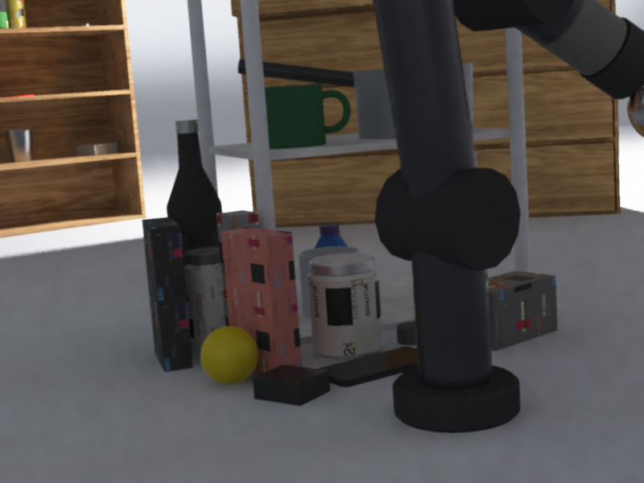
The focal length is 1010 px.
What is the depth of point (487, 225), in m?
0.945
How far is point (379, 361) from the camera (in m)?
1.188
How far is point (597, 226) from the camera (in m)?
2.124
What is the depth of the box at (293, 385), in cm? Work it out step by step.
Actual span ≈ 8.5 cm
Edges: (252, 380), (329, 390)
Apparent span = √((329 − 252)² + (390 − 380)²) = 78 px
Depth = focal length × actual span ÷ apparent span = 1010 × 8.5 ÷ 78 = 110.1 cm
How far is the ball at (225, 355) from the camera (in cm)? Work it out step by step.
Actual span ≈ 6.5 cm
Edges: (200, 355), (258, 355)
Apparent span = 258 − 200 = 58 px
Depth = focal length × actual span ÷ apparent span = 1010 × 6.5 ÷ 58 = 113.2 cm
